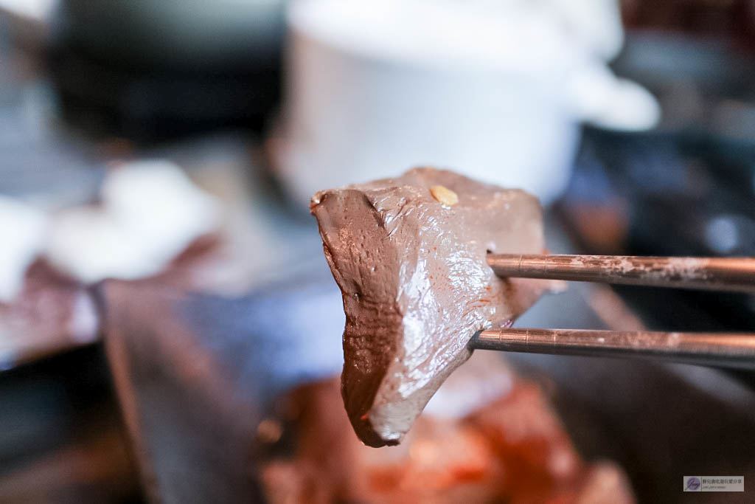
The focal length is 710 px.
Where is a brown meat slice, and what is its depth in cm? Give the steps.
Position in the image: (419, 283)
Edge pixels: (360, 437), (461, 177)
Apparent size = √((461 − 360)² + (437 − 177)²) = 279 px
True size ≈ 4.9 cm
Distance from the camera = focal length × true size / apparent size = 710 × 4.9 / 279 = 12.5 cm
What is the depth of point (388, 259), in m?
0.122
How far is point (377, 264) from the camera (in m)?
0.123
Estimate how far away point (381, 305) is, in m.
0.121
